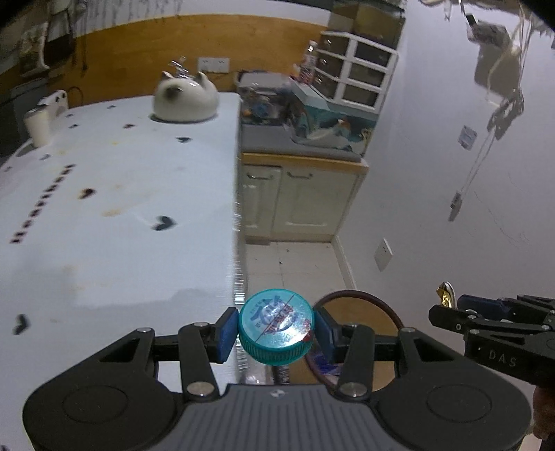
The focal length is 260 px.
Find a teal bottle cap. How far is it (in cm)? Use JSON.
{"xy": [276, 318], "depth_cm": 13.6}
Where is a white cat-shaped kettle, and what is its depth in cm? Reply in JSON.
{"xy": [184, 98], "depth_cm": 47.7}
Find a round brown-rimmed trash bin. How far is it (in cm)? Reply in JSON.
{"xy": [347, 306], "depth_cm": 58.4}
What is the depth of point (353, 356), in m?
0.078
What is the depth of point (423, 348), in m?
0.081
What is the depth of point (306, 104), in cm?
85.3
